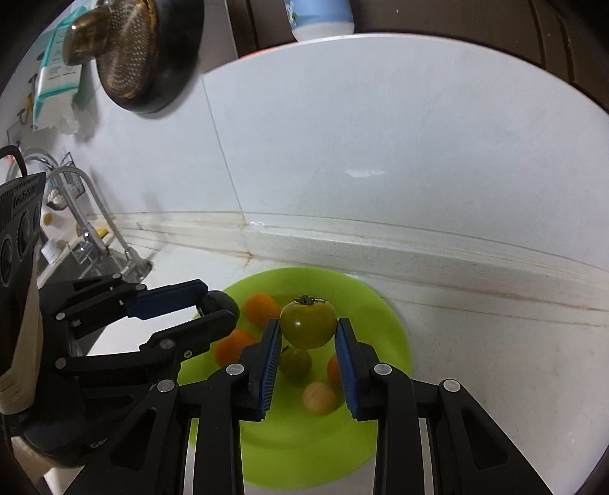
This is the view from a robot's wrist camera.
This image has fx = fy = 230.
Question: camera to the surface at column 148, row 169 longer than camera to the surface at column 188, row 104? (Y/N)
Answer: Y

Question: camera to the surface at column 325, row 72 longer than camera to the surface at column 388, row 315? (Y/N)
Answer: N

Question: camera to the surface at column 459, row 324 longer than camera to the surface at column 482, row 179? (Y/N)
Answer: Y

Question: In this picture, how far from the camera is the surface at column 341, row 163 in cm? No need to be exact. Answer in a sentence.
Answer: The image puts the surface at column 341, row 163 at a depth of 20 cm.

